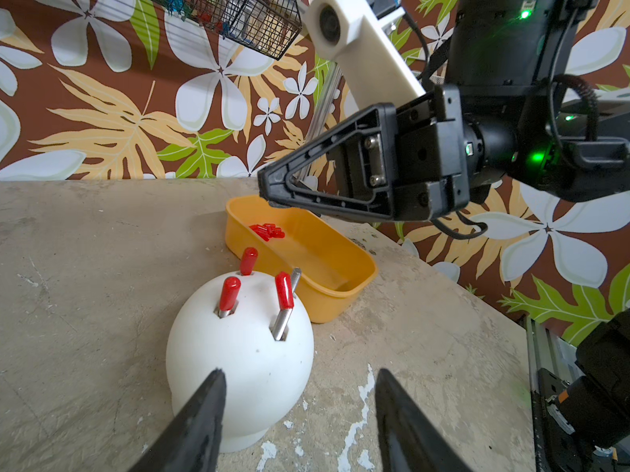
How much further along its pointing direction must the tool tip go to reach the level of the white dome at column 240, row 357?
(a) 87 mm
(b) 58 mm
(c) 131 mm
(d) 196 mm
b
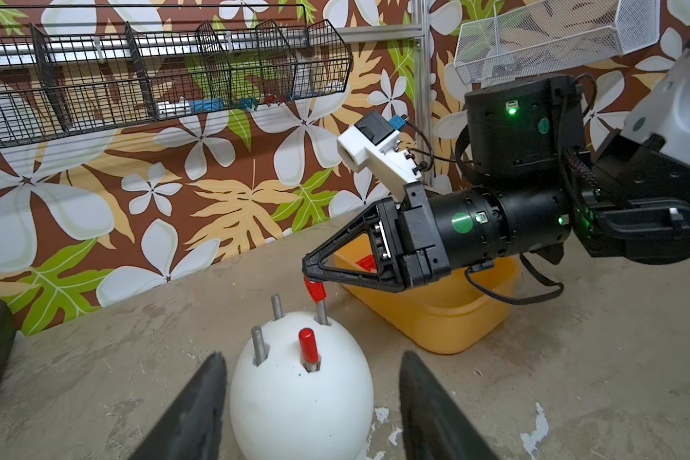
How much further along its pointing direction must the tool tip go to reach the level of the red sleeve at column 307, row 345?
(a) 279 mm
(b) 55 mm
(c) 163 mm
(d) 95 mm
d
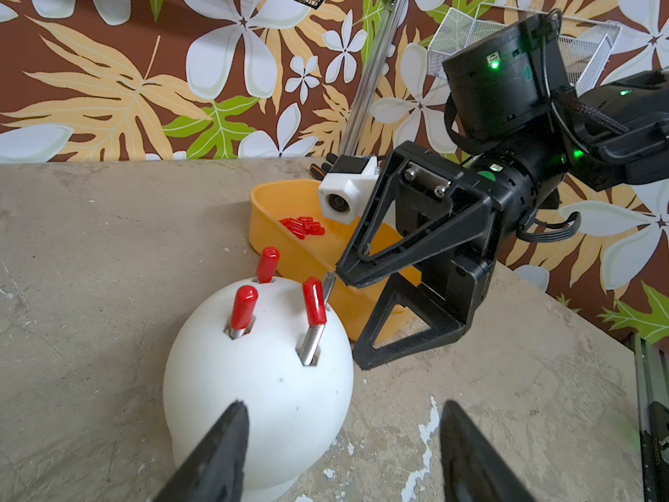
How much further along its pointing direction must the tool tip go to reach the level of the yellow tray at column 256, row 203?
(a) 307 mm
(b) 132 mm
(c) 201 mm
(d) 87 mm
a
